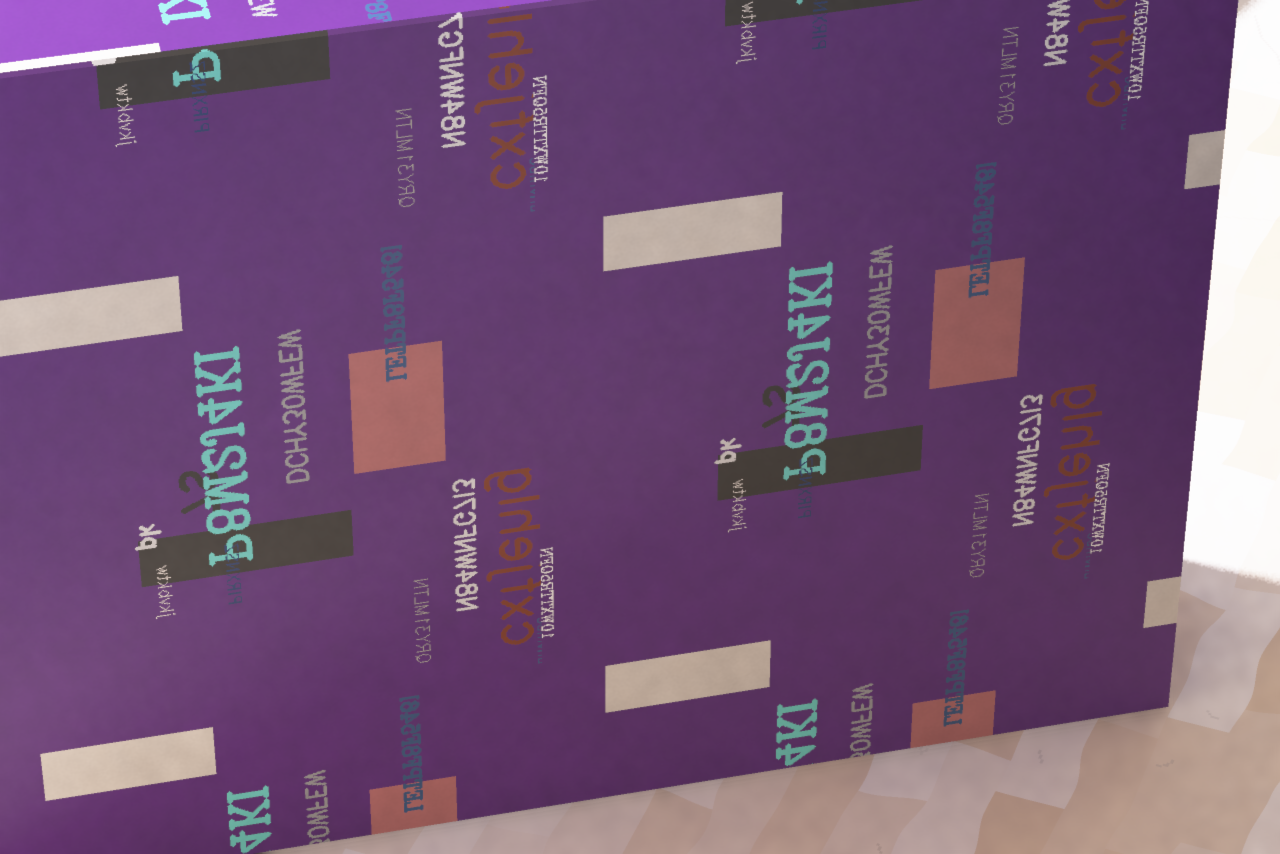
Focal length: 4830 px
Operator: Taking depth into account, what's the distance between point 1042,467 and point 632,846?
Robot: 0.122 meters.
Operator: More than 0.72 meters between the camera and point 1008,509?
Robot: Yes.
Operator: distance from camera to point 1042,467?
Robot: 1.027 meters.
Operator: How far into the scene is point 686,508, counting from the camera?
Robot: 1.011 meters.
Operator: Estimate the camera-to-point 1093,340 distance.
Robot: 1.007 meters.
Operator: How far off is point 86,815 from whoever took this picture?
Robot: 1.028 meters.
